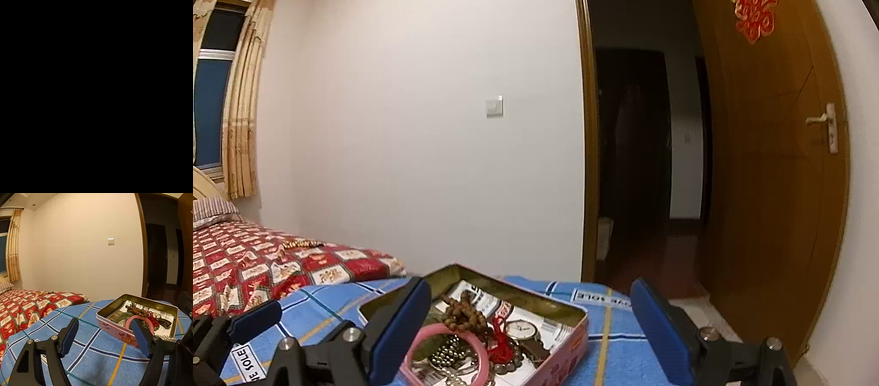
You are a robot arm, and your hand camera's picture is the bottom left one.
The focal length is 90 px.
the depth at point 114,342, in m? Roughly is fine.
0.18 m or so.
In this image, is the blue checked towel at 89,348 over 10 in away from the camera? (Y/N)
N.
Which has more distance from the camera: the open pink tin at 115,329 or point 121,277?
It would be point 121,277.
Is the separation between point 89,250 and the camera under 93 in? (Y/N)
Y.
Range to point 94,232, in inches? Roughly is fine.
About 45 in.
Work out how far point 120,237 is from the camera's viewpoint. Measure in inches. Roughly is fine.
42 in from the camera.
